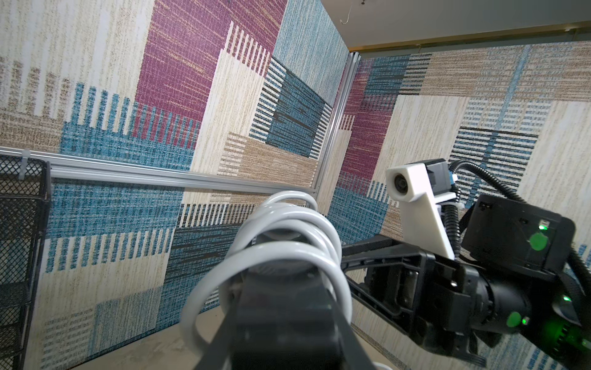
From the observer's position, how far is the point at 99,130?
333 mm

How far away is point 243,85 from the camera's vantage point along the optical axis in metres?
0.518

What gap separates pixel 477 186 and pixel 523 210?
19.90 inches

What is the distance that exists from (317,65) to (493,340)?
0.731 meters

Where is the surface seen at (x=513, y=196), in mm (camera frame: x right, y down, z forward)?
(241, 17, 219)

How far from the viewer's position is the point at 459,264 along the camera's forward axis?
16.9 centimetres

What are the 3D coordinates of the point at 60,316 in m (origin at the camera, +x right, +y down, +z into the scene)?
(-0.402, 0.229, 0.368)

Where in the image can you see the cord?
[287, 224]

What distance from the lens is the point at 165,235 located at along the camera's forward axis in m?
0.479

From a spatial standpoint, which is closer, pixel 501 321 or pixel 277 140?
pixel 501 321

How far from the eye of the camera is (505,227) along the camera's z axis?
20.0 centimetres

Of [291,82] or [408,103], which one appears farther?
[408,103]

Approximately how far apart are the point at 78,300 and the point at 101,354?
147mm

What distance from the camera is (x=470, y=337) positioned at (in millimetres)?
159

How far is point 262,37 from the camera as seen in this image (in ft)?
1.694

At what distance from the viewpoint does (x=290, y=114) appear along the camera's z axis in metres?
0.679

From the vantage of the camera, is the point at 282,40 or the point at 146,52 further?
the point at 282,40

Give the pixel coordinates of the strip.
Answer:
(282,252)

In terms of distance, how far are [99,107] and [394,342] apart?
3.140ft
